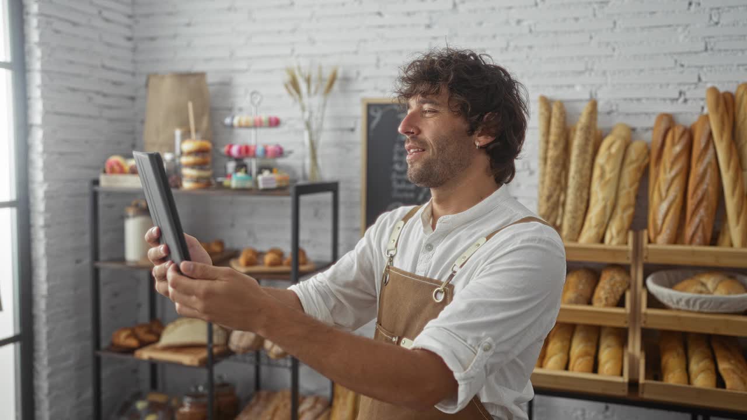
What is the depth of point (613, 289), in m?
2.572
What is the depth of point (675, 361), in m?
2.469
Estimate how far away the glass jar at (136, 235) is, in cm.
319.3
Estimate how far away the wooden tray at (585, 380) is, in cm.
244.3
